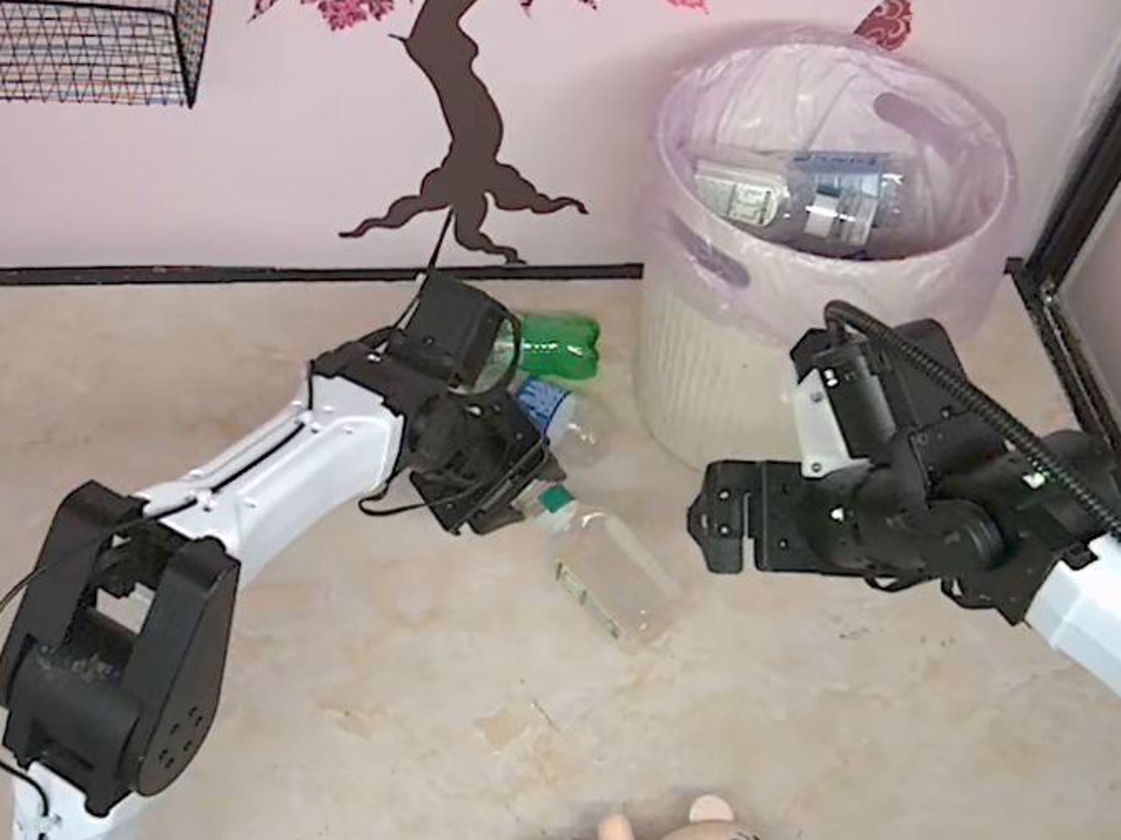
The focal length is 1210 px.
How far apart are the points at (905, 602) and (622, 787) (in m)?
0.297
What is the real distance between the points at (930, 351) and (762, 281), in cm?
26.3
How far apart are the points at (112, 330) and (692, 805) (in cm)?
70.6
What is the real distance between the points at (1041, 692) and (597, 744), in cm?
35.7
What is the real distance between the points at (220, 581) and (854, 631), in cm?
62.2
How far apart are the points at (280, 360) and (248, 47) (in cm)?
29.3
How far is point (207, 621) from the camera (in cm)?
55.1
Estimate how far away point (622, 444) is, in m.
1.084
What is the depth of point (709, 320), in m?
0.893
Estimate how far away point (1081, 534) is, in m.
0.518
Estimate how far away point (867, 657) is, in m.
0.967
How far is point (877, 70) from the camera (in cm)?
98.8
